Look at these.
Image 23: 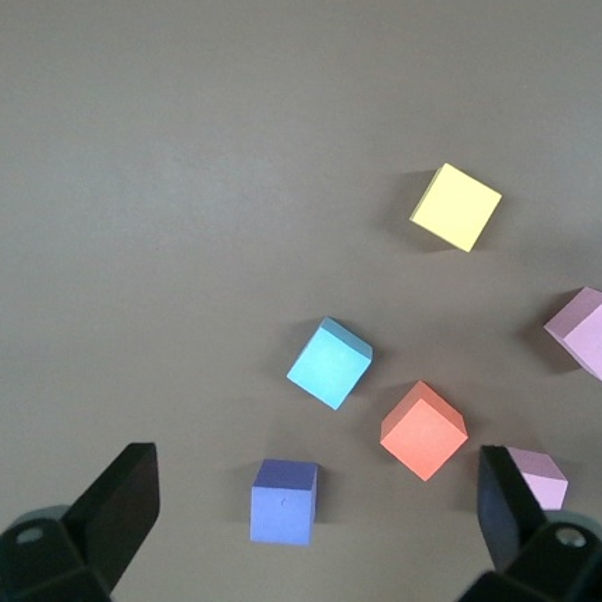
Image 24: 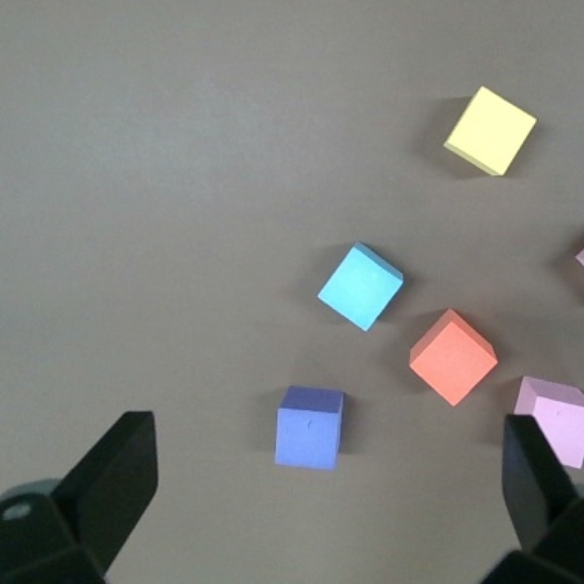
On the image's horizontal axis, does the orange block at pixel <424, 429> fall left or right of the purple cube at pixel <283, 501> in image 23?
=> right
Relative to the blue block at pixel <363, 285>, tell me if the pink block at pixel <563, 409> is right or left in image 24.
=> right
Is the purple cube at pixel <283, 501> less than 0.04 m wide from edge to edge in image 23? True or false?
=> false
